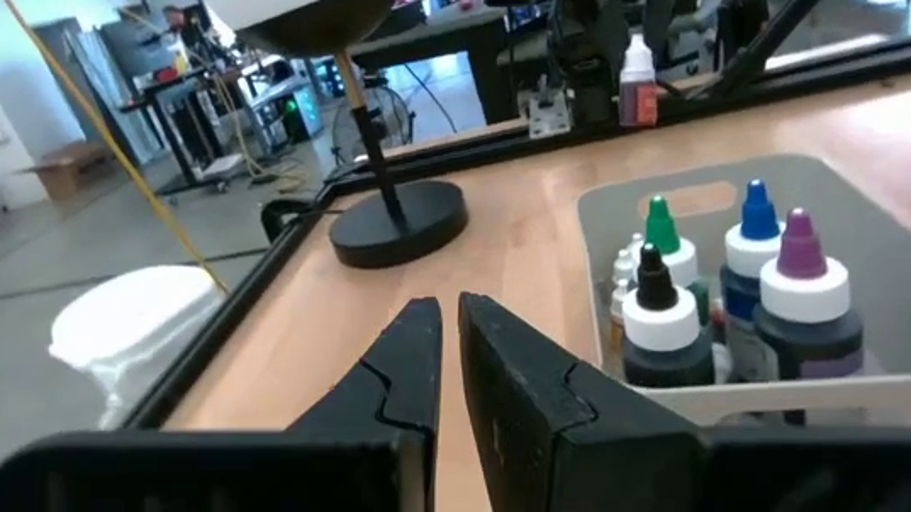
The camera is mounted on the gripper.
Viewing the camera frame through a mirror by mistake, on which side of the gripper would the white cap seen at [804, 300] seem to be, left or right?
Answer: left
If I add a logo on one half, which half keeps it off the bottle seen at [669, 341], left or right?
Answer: left
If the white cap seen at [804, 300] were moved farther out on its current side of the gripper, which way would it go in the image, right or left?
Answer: right
